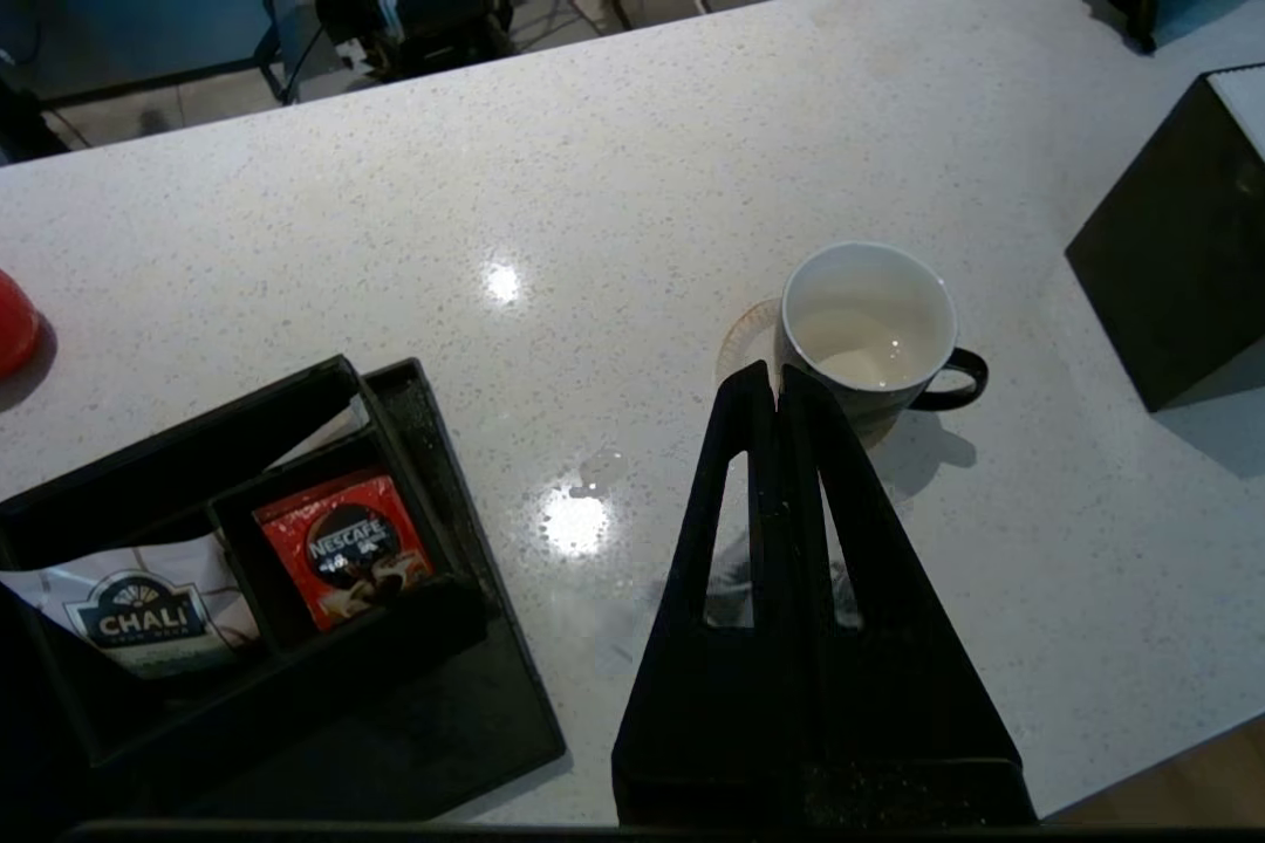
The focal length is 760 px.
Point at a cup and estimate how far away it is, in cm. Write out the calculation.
Location: (866, 331)
Endpoints: (825, 248), (906, 406)
Span in pixels = √((906 - 825)² + (406 - 248)²) = 178 px
Actual span ≈ 9.5 cm
Distance from the camera = focal length · actual span / span in pixels = 760 · 9.5 / 178 = 40.6 cm
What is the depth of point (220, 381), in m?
0.463
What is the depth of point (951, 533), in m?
0.451
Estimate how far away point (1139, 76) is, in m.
0.610
